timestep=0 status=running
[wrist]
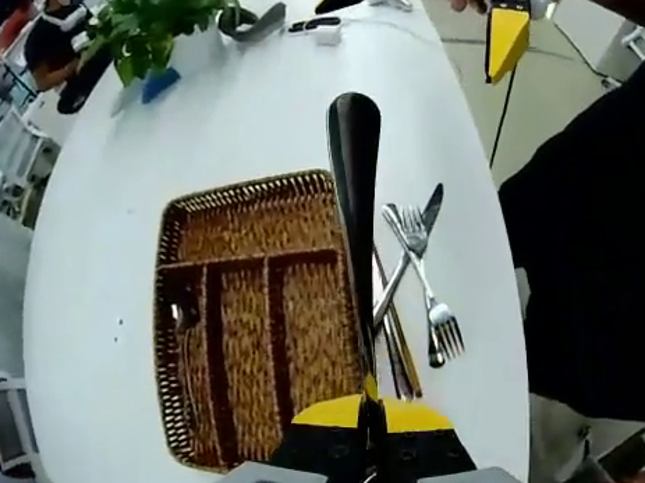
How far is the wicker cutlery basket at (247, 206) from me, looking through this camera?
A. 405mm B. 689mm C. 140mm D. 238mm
A. 405mm

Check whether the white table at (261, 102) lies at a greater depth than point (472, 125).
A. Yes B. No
A. Yes

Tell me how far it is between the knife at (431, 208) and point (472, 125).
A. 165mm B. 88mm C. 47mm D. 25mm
A. 165mm

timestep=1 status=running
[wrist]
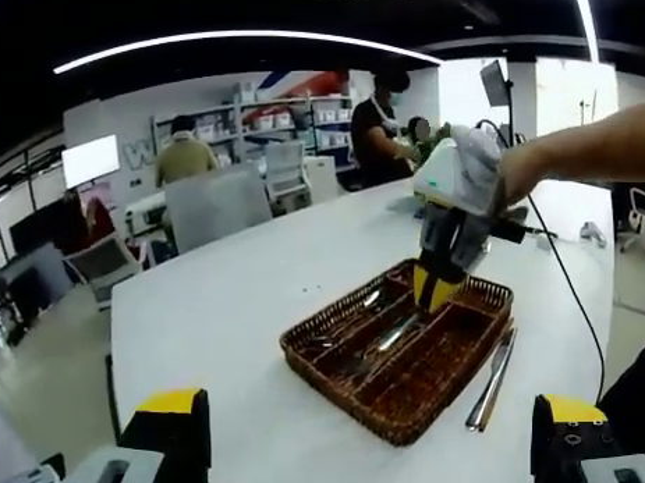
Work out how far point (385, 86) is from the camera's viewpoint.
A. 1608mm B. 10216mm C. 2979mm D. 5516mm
A. 1608mm

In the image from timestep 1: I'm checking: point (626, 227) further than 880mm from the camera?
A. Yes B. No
A. Yes

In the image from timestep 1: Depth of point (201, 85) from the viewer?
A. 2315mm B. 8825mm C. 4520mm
C. 4520mm

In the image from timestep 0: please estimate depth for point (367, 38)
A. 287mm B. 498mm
B. 498mm

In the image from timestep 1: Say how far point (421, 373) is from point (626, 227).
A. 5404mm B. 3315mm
B. 3315mm

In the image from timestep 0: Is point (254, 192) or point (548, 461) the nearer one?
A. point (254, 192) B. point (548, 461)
A. point (254, 192)

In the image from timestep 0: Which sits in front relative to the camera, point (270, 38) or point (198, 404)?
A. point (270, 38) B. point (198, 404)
B. point (198, 404)

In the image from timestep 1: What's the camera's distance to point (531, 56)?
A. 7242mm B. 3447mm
B. 3447mm

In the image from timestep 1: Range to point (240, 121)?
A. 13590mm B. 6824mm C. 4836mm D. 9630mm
C. 4836mm

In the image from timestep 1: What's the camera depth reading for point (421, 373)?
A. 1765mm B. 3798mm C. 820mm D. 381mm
D. 381mm

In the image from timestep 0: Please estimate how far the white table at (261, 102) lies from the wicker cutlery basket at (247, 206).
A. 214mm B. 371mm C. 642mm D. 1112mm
A. 214mm

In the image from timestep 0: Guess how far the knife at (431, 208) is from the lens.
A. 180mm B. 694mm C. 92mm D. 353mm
D. 353mm

